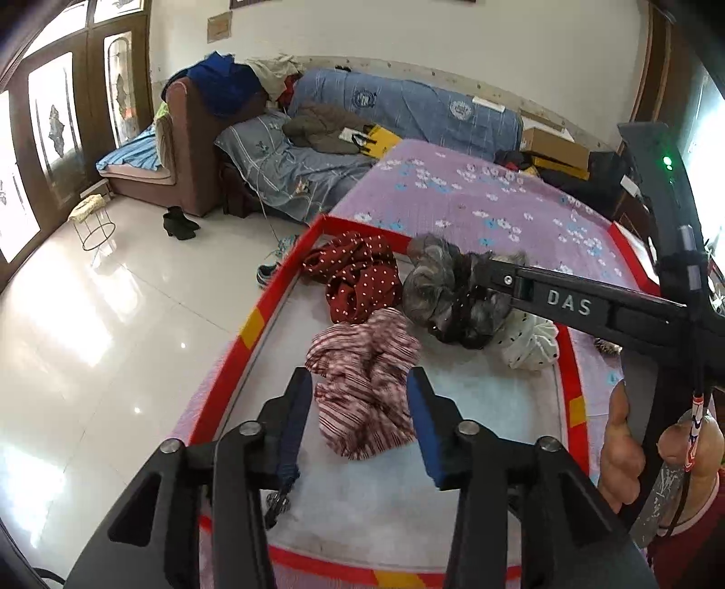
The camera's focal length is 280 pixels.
depth from camera for the point at [427, 268]
In cm, please.
It's 21.0 centimetres away.

What is the depth value of the point at [223, 457]? In cm, please.
6.0 centimetres from the camera.

Less than 66 centimetres between the lens and the point at [367, 123]?
No

From the viewpoint of this shot, is the point at [521, 221] under 20 centimetres away?
No

Determine whether the point at [389, 285] or the point at [562, 131] is closer to the camera.
The point at [389, 285] is closer to the camera.

For this image, determine the depth of the point at [570, 210]. In cm, please.
50.9 centimetres.

Compute the norm of the vector from the point at [562, 131] to the point at [570, 210]. In cm, please.
Roughly 124.0 centimetres.

